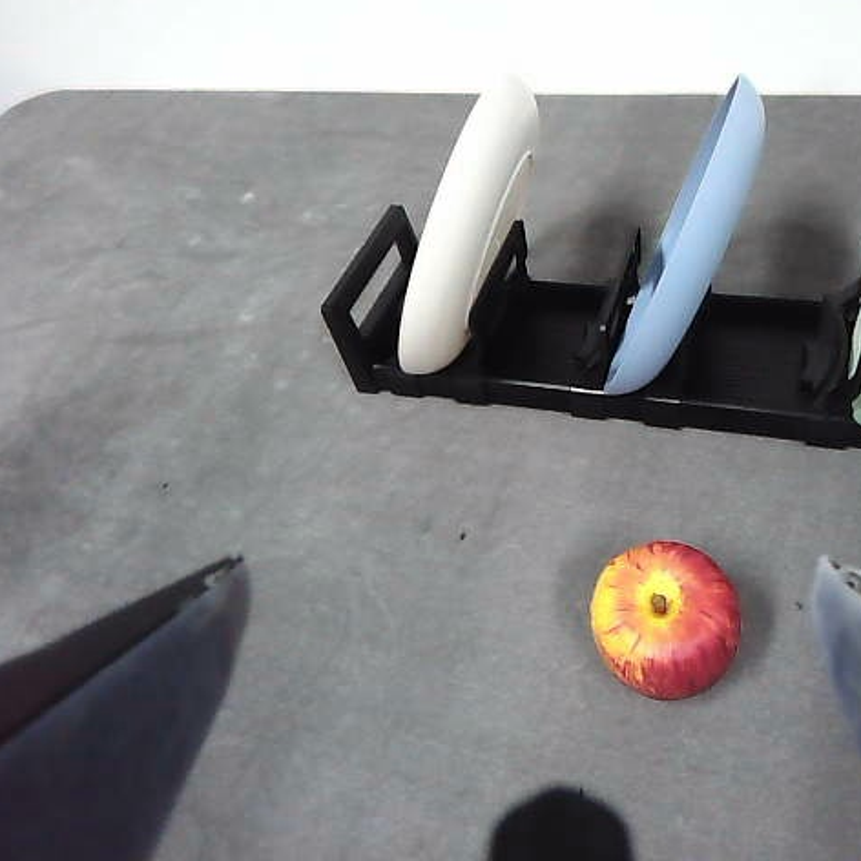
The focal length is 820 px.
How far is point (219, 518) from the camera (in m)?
0.53
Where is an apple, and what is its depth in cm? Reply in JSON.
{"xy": [664, 610], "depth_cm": 38.3}
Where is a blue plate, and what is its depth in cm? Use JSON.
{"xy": [712, 196], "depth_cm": 39.3}
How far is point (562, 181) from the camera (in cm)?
72.9
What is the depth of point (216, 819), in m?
0.40
